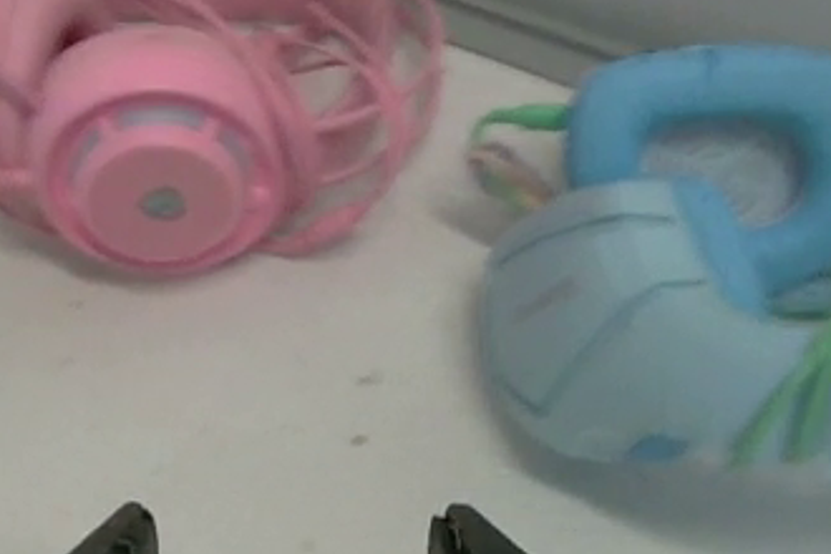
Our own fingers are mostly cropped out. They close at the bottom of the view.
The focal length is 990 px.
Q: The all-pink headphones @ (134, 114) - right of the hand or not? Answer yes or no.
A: no
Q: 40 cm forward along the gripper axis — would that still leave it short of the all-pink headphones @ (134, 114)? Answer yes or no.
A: no
